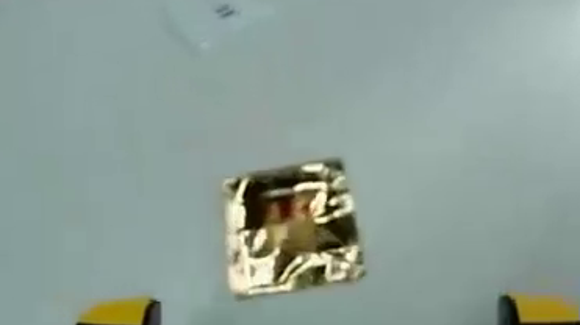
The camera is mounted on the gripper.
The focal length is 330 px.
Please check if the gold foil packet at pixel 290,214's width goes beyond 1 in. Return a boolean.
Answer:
true
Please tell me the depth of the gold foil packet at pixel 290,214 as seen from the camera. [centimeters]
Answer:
16.1 cm
